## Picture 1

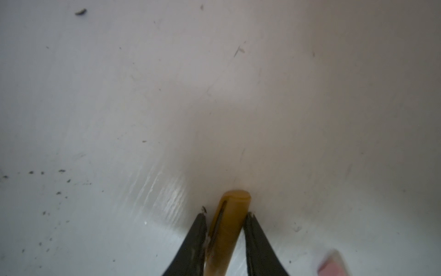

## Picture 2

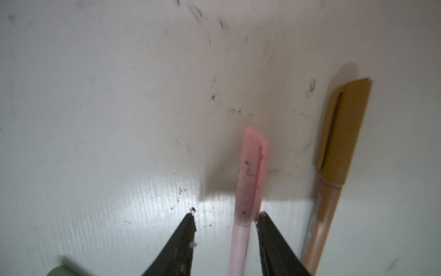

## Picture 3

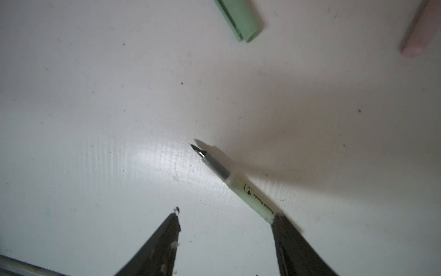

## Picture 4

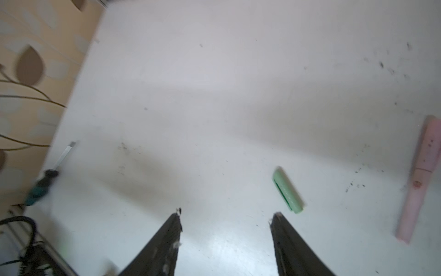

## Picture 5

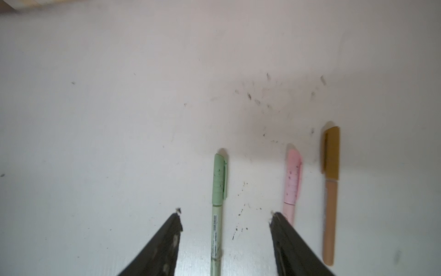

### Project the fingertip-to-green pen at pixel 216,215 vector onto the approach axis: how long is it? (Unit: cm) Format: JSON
{"value_cm": 7}

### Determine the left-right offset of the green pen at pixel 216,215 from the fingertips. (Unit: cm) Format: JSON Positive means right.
{"right_cm": -1}

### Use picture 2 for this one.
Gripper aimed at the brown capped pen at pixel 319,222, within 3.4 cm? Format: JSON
{"value": false}

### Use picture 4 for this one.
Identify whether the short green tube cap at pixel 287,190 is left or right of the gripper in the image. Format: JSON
{"value": "right"}

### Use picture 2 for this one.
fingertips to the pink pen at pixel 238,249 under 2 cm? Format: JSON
{"value": false}

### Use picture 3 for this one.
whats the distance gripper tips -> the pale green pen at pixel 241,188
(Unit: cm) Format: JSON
{"value_cm": 4}

